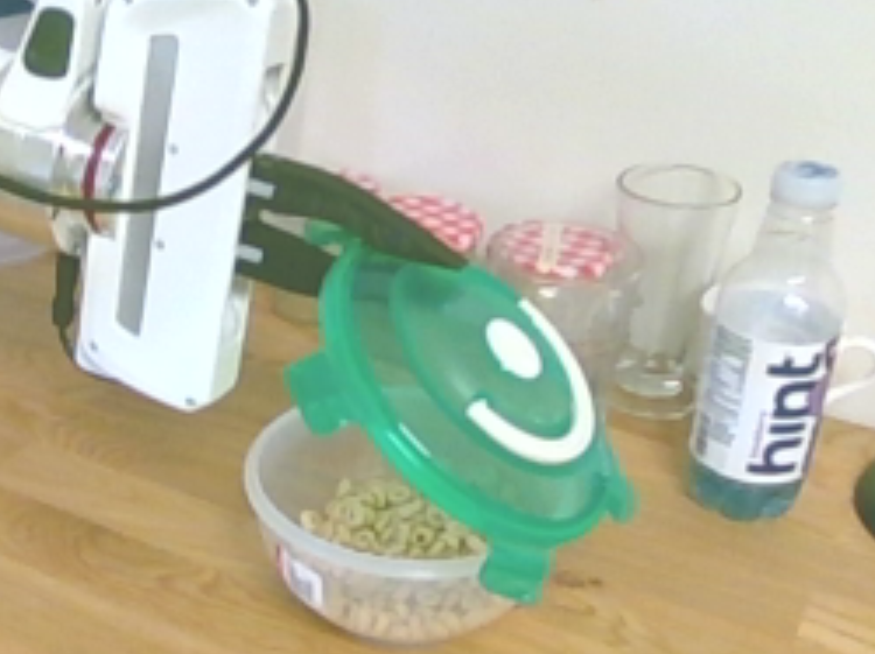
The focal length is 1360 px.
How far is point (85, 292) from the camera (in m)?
0.646
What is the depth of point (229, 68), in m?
0.576
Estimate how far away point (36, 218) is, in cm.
61.7
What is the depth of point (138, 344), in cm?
64.4
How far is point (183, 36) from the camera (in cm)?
58.0
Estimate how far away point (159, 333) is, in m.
0.637
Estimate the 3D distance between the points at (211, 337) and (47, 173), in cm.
10.5
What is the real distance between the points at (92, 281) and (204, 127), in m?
0.098
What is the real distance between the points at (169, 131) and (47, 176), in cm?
5.8
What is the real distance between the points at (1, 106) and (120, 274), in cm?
9.3
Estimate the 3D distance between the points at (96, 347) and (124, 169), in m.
0.090
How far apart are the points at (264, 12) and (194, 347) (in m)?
0.155
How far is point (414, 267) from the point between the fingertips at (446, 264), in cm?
1.4
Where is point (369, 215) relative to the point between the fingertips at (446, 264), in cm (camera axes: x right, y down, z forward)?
-3.3, -2.0, -0.5
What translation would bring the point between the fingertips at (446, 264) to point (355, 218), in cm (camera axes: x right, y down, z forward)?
-3.9, -1.9, -0.2
